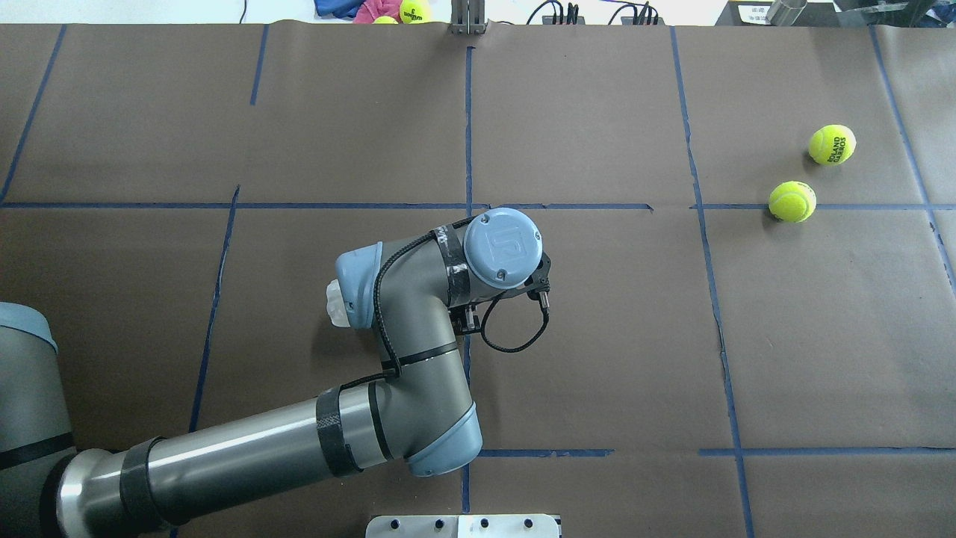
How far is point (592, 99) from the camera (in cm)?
98.1
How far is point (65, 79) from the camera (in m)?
0.982
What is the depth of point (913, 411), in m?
0.788
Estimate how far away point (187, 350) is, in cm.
80.6
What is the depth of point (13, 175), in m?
0.902
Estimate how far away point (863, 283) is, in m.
0.854
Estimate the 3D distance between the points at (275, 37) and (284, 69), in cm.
9.0
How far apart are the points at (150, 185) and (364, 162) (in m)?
0.368
